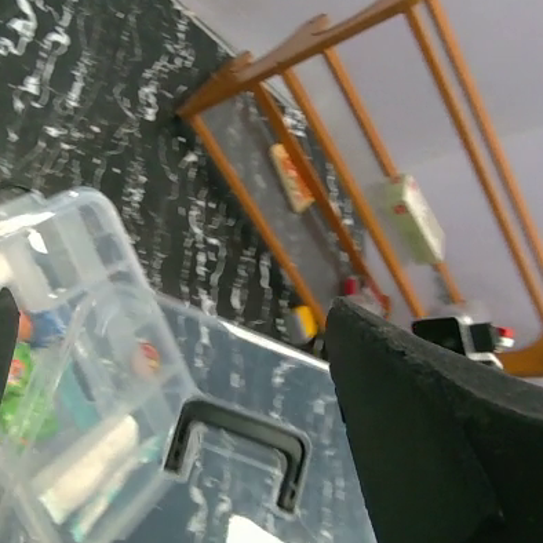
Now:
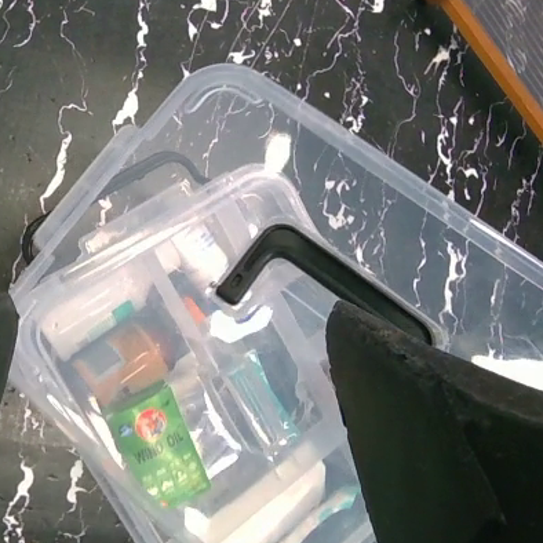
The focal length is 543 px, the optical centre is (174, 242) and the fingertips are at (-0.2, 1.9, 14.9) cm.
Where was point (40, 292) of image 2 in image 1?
out of view
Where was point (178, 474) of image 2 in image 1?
[34, 415]
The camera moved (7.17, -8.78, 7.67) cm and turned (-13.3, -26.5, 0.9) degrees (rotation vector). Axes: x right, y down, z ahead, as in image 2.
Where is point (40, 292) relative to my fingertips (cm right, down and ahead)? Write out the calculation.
Match in image 1: out of view, so can't triangulate
Depth by eye ≈ 24.3 cm
Right of the camera = (x − centre x) × depth ÷ focal length = (40 − 174) × 24.3 ÷ 543 = -6.0 cm
Down from the camera = (y − centre y) × depth ÷ focal length = (292 − 242) × 24.3 ÷ 543 = 2.2 cm
Offset = (right, down, depth) − fingertips = (-6.0, 2.2, 24.3) − (-0.2, 1.9, 14.9) = (-5.8, 0.3, 9.4) cm
If I closed now, would that point be between the fingertips? no
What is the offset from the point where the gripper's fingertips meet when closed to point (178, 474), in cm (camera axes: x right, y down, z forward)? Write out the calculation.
Match in image 1: (34, 415)
Lens distortion: small
Without the rotation = (34, 415) rotated by (13.3, 26.5, -0.9) degrees = (293, 281)
Disparity in y = 281 − 474 = -193 px
Pixels from centre = 281 − 242 = 39 px
Depth = (focal length × move down − pixels from centre × move ahead) ÷ disparity = (543 × (-8.78) − 39 × 7.67) ÷ (-193) = (-4767.54 − 299.13) ÷ (-193) = -5066.67 ÷ (-193) = 26.3 cm
Right of the camera ≈ 0.2 cm
Down from the camera ≈ 11.4 cm
Offset = (right, down, depth) − fingertips = (0.2, 11.4, 26.3) − (-0.2, 1.9, 14.9) = (0.4, 9.5, 11.4) cm
If I closed now, would that point be between the fingertips? no
